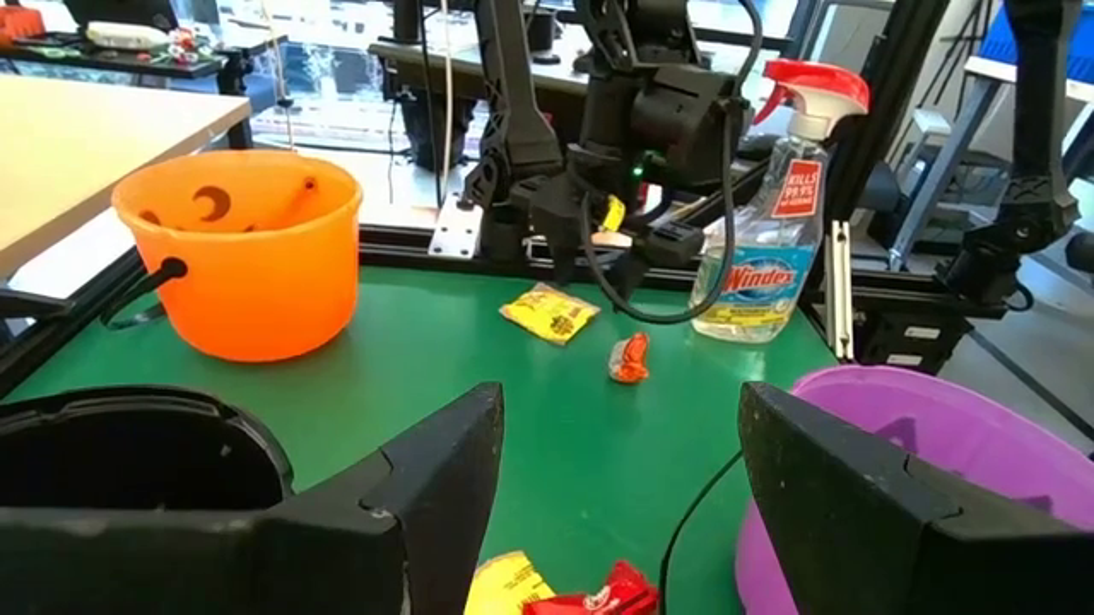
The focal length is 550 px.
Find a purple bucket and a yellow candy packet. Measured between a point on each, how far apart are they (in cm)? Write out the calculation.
Purple bucket: pixel (947, 424), depth ≈ 33.7 cm
Yellow candy packet: pixel (544, 310), depth ≈ 57.4 cm
Difference in the image plane ≈ 26.1 cm
Depth difference = 57.4 − 33.7 = 23.7 cm
Straight-line distance = √(difference in the image plane² + depth difference²) = √(26.1² + 23.7²) = 35.3 cm
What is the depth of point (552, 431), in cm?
44.2
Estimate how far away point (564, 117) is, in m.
0.910
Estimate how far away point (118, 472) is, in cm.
25.6
